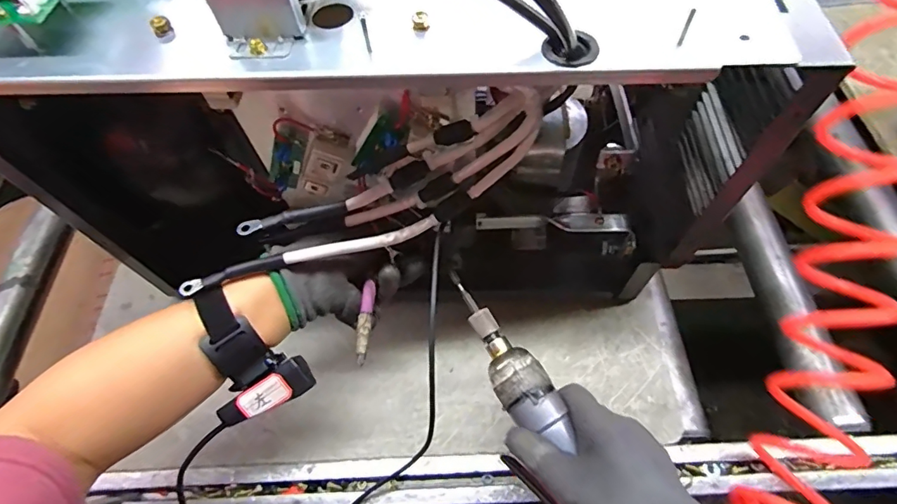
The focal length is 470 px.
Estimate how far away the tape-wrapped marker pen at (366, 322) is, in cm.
36.9
